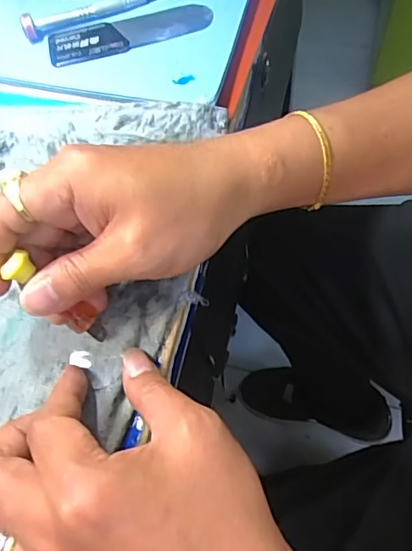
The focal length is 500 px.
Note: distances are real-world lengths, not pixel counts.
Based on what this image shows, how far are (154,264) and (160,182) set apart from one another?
0.125ft

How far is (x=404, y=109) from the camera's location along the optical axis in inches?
11.12

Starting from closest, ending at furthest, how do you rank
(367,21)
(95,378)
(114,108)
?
1. (95,378)
2. (114,108)
3. (367,21)

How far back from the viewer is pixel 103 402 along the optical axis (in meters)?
0.27

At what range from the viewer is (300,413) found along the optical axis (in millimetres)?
958

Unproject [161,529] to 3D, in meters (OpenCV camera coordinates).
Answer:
(-0.017, 0.096, 0.197)

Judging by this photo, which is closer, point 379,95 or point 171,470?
point 171,470

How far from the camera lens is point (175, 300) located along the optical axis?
288mm

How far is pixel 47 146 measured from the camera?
1.076 ft

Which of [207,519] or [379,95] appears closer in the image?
[207,519]

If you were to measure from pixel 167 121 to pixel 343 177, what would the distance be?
117 millimetres

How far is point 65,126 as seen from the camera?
32.9cm

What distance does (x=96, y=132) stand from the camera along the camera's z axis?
1.062ft

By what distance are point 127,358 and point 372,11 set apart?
5.016 ft

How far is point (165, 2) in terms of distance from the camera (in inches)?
14.32

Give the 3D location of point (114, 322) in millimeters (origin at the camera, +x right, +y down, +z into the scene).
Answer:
(-51, 25, 279)

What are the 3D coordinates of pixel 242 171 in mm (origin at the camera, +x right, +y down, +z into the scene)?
(19, -52, 249)

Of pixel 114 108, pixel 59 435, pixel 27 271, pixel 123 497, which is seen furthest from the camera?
pixel 114 108

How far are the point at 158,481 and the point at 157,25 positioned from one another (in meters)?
0.30

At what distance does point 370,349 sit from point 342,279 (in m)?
0.08

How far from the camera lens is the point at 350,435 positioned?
3.143 ft

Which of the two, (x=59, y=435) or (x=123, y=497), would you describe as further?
(x=59, y=435)

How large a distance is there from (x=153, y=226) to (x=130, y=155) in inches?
1.42
